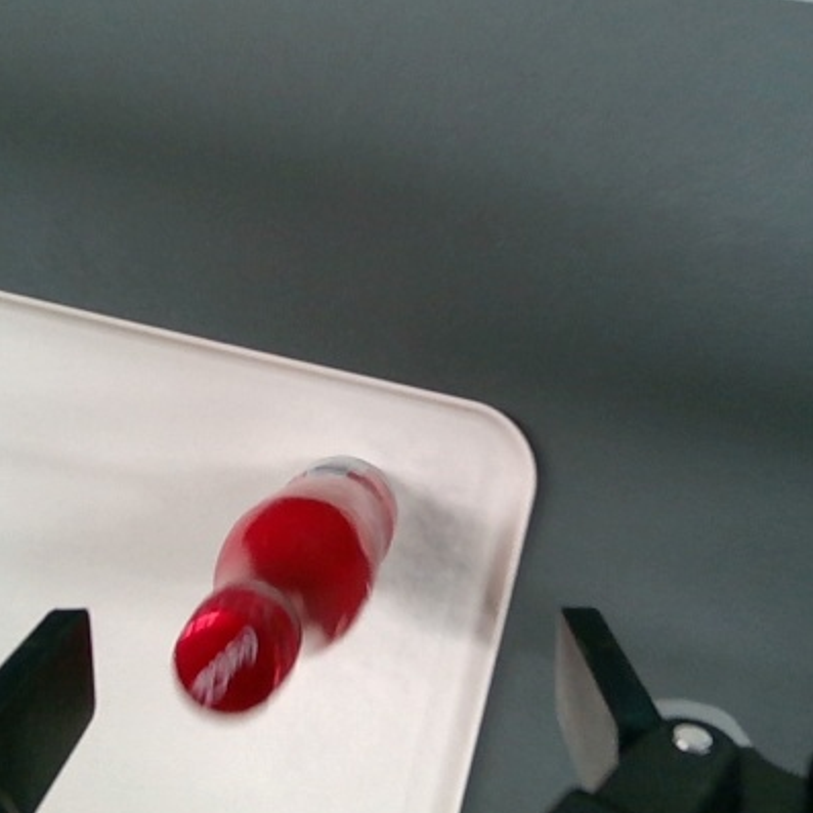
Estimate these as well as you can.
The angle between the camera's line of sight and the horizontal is 87°.
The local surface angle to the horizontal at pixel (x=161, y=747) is 1°.
